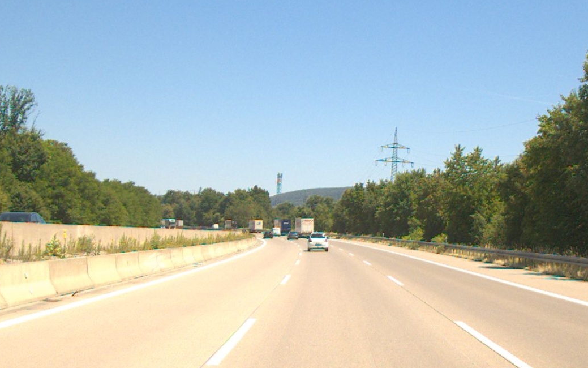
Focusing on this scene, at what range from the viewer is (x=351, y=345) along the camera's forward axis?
12.8 m

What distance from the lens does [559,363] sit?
11.0m

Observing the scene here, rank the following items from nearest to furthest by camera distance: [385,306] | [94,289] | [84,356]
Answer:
[84,356], [385,306], [94,289]

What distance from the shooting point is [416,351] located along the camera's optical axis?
481 inches

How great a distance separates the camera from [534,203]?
196ft

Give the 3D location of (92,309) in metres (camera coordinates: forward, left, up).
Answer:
(18.86, 4.11, -2.45)

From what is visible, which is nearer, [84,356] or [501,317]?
[84,356]

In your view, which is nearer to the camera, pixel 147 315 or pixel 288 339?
pixel 288 339

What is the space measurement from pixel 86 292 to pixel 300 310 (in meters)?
7.72

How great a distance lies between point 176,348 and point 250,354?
120 cm

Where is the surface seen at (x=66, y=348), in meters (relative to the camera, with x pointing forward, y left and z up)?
(12.47, 3.06, -2.12)

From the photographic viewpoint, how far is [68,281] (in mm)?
23737

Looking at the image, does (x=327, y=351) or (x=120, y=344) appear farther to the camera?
(x=120, y=344)

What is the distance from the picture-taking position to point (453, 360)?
1126 cm

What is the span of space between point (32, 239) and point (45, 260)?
249 cm

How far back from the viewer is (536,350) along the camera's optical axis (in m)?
12.4

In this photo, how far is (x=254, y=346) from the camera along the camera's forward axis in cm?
1263

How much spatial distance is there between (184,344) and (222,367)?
2.33 metres

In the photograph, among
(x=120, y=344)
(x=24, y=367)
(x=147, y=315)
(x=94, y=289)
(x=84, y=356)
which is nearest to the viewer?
(x=24, y=367)

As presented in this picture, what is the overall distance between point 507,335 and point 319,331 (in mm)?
3014

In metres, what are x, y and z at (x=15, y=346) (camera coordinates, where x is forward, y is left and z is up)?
(12.81, 3.84, -2.14)

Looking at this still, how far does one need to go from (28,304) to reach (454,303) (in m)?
9.44

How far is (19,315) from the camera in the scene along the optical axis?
17.5m
